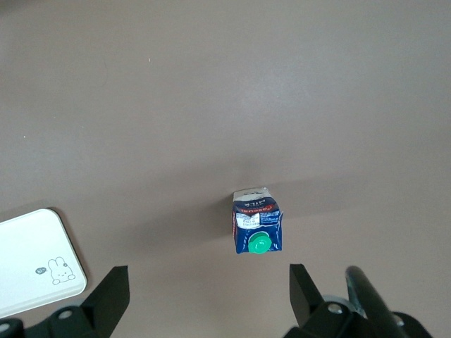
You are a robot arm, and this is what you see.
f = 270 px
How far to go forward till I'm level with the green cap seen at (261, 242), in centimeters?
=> About 22.5 centimeters.
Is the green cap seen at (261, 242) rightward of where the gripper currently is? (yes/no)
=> Yes.
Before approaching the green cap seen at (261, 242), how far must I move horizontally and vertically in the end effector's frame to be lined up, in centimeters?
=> Right 6.2 centimeters, down 7.2 centimeters.
